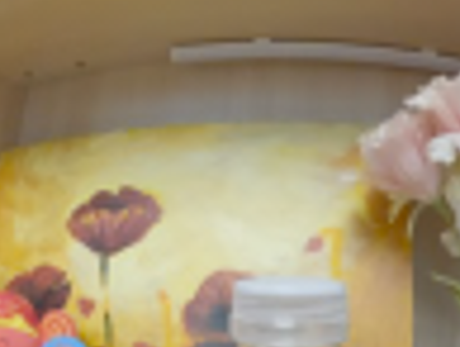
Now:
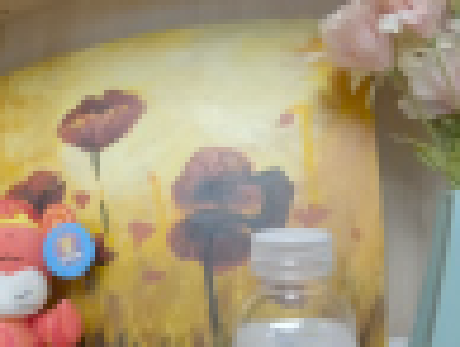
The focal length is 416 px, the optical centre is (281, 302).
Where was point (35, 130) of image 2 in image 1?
[46, 218]
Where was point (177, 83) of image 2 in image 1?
[199, 189]
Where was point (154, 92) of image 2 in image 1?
[172, 197]
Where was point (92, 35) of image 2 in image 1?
[116, 118]
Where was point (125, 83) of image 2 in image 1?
[143, 181]
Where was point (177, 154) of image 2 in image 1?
[192, 273]
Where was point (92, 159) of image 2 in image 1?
[100, 263]
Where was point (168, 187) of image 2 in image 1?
[178, 309]
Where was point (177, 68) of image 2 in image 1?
[200, 172]
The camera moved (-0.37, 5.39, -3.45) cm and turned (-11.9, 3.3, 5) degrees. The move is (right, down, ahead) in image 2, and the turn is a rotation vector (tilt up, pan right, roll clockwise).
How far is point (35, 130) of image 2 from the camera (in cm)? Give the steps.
Same point in image 1: (46, 218)
Lens distortion: too large to triangulate
Depth by eye ~ 39.3 cm
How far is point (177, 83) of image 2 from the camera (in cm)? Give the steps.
Same point in image 1: (199, 189)
Lens distortion: too large to triangulate
Depth by eye ~ 38.5 cm
